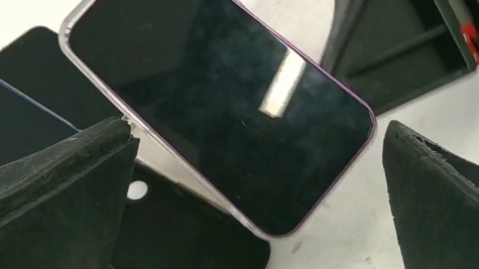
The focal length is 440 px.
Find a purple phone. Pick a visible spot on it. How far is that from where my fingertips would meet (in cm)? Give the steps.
Where the fingertips would meet: pixel (254, 127), depth ≈ 14.9 cm
Purple phone: pixel (261, 123), depth ≈ 18.9 cm
Forward = object depth − fingertip depth = 18.9 − 14.9 = 4.0 cm
Right of the fingertips ≈ 0.2 cm
Down from the fingertips ≈ 0.3 cm
Straight-line distance = √(forward² + right² + down²) = √(4.0² + 0.2² + 0.3²) = 4.0 cm
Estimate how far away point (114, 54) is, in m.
0.204
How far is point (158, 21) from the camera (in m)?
0.204
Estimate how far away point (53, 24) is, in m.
0.454
